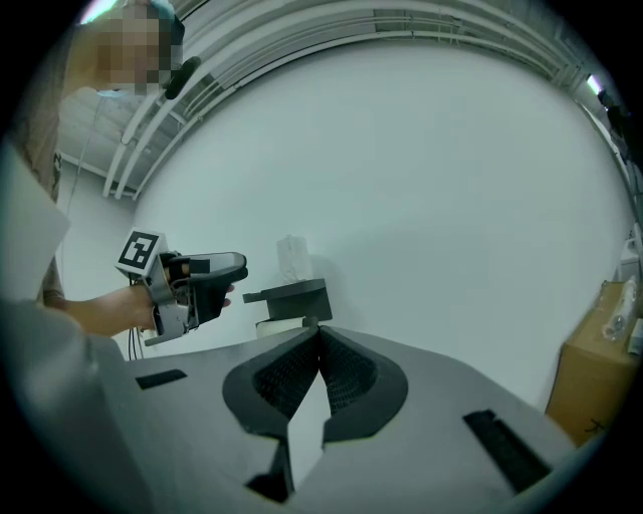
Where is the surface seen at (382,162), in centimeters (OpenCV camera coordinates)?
(16.2, -24.8, 35.6)

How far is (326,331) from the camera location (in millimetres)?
97

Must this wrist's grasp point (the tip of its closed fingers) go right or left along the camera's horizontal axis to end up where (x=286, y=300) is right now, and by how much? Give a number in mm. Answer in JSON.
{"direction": "left", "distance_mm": 83}

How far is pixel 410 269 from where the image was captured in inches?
12.04

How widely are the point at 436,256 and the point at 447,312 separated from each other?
0.426 ft

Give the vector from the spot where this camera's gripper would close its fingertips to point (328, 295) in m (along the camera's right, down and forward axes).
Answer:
(0.022, 0.045, 0.243)

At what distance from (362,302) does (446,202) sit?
32.0 centimetres

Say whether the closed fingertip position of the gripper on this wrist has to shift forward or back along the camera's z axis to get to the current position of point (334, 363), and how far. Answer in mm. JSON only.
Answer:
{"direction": "back", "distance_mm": 21}

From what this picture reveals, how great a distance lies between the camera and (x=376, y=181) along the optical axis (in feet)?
1.16

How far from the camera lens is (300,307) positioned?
0.36m

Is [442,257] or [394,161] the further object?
[394,161]

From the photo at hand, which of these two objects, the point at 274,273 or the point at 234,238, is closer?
the point at 274,273

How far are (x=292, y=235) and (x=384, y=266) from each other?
23.9cm

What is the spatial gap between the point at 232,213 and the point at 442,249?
62.1cm

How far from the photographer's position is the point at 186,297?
177mm

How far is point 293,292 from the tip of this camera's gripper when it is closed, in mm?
172

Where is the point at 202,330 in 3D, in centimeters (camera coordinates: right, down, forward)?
(-46.7, 30.0, 46.6)

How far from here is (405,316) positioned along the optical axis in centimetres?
29.5

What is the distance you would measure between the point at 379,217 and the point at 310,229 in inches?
6.68

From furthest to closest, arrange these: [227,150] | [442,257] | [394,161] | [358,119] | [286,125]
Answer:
[227,150] > [286,125] > [358,119] > [394,161] > [442,257]

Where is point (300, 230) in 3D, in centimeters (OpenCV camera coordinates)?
(-5.4, -6.2, 38.8)

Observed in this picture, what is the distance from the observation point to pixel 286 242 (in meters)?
0.30

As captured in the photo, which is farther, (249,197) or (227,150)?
(227,150)

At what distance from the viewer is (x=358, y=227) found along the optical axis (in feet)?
1.15

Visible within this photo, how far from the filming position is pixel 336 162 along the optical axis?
391 millimetres

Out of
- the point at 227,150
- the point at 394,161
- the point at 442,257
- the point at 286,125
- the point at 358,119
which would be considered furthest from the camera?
the point at 227,150

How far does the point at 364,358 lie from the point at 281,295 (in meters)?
0.23
